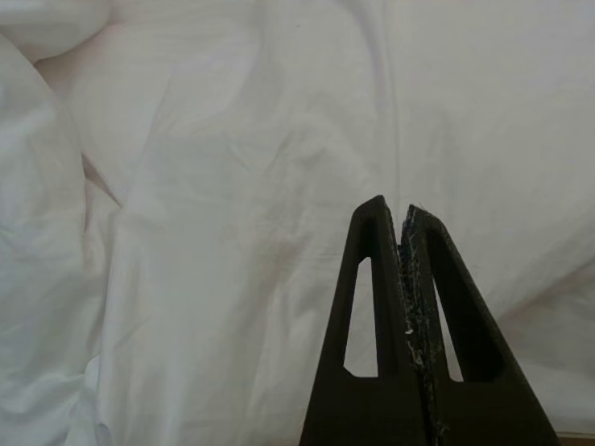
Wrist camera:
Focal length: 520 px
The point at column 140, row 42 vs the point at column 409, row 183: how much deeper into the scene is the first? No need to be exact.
approx. 169 millimeters

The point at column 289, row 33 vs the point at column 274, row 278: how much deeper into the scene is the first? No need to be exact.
approx. 59 millimeters

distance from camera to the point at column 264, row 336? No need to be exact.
approx. 331 millimeters

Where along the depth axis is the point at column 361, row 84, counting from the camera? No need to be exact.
approx. 341 millimeters

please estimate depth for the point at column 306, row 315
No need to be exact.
approx. 328 millimeters

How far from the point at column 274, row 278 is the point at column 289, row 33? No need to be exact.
approx. 182 millimeters

